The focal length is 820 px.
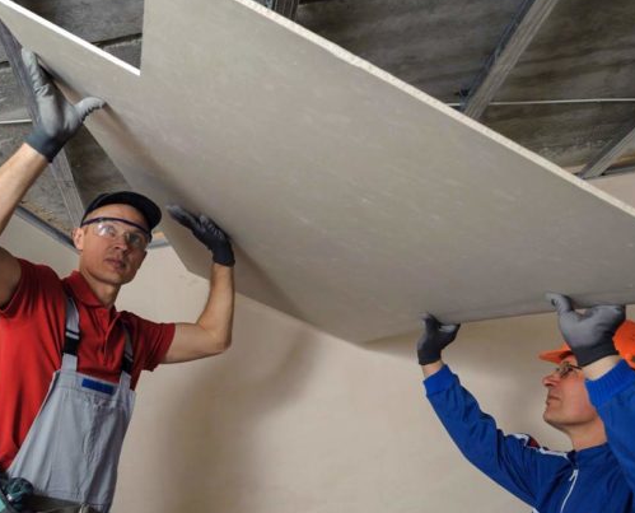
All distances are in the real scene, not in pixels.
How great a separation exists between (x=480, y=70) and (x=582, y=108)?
61 cm

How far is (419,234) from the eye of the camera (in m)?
2.06

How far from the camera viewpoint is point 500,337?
138 inches

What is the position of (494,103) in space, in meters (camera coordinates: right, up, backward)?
(0.64, 0.56, -2.97)

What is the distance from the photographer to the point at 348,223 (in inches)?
84.2

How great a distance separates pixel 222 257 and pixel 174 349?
34 centimetres

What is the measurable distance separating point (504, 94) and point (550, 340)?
3.69ft

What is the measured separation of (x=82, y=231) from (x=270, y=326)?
1.28 meters

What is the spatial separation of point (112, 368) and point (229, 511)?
134 centimetres

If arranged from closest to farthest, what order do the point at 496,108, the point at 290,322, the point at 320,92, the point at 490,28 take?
the point at 320,92 < the point at 490,28 < the point at 496,108 < the point at 290,322

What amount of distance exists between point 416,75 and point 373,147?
3.84ft

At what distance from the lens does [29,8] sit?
2.24 metres

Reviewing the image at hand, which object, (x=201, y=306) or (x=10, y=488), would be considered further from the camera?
(x=201, y=306)

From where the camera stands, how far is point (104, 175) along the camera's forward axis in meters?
3.31

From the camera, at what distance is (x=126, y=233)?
7.97 feet

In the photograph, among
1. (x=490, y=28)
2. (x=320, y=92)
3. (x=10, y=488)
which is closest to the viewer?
(x=320, y=92)

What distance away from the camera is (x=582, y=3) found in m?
2.44

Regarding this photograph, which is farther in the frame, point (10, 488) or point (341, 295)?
point (341, 295)

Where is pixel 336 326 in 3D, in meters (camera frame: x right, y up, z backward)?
(0.08, -0.29, -3.33)

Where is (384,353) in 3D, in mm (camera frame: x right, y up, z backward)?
(294, -421, -3540)

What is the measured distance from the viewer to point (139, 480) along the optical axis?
134 inches

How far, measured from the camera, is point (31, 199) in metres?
3.44

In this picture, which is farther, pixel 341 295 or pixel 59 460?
pixel 341 295
